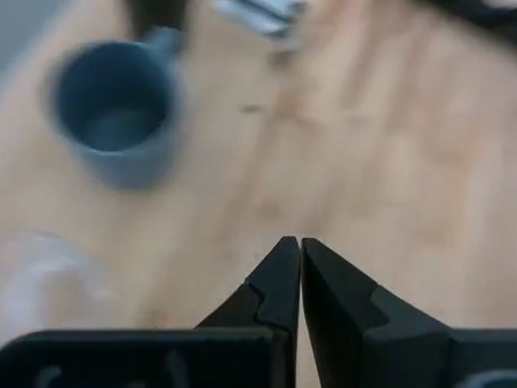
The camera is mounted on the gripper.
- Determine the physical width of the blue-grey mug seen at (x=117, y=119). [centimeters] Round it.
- ~8 centimeters.
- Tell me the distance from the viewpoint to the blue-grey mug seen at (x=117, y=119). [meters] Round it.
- ~0.31 meters.
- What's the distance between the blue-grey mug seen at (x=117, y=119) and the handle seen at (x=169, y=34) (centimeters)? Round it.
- ~8 centimeters.
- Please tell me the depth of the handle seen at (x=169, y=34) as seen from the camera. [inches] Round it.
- ~12 inches.
